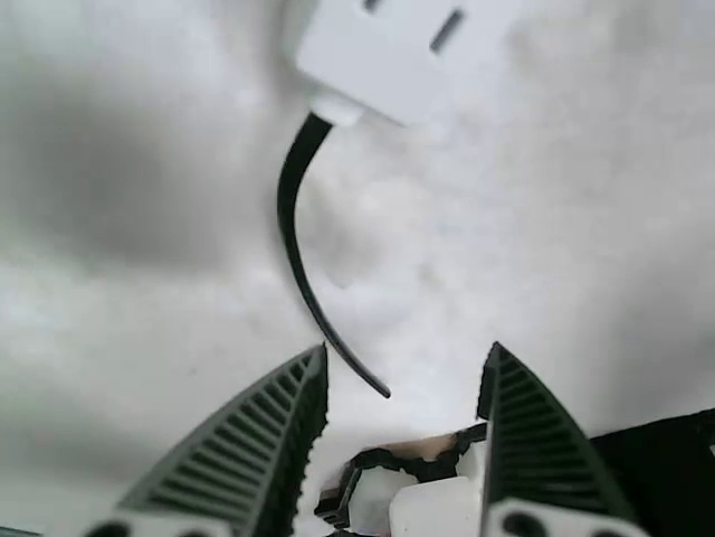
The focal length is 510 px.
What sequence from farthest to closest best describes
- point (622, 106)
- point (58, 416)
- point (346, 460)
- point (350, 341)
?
point (346, 460) → point (58, 416) → point (350, 341) → point (622, 106)

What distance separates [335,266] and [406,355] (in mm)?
57

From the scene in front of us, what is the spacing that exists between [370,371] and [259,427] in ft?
0.277

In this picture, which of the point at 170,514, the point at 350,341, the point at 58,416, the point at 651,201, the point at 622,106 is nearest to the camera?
the point at 170,514

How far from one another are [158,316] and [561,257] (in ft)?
0.362

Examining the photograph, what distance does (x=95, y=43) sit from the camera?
0.080 m

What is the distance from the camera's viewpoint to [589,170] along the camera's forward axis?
113 millimetres

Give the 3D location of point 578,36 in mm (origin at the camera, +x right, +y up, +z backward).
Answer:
(39, 39, -88)

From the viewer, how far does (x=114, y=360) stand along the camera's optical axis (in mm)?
154

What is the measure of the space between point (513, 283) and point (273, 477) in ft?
0.289

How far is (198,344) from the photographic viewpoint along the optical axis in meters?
0.151

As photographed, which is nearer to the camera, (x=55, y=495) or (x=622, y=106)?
(x=622, y=106)

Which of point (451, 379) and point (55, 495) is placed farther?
point (55, 495)

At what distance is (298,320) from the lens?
0.147m

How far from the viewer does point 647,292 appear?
0.160m

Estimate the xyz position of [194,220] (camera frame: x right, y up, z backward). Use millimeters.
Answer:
(-34, 9, -112)

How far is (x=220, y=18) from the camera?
0.259 feet

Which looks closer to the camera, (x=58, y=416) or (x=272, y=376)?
(x=272, y=376)

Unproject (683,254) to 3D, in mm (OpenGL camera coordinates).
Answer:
(96, 2, -146)

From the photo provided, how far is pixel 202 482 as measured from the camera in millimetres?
86

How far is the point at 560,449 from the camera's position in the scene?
84mm

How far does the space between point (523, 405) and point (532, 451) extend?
1.2cm

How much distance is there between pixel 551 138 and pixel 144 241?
91 millimetres
